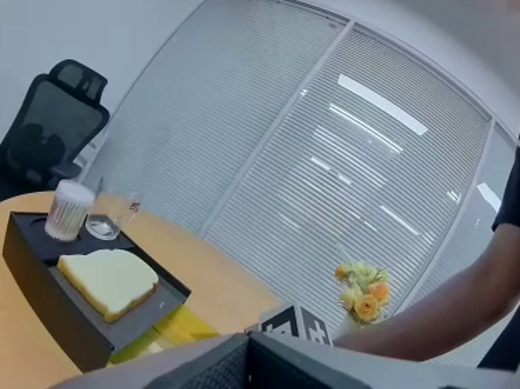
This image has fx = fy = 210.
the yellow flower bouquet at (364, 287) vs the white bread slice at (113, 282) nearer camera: the white bread slice
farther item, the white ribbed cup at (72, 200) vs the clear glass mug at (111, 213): the clear glass mug
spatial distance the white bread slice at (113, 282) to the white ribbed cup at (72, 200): 5.0in
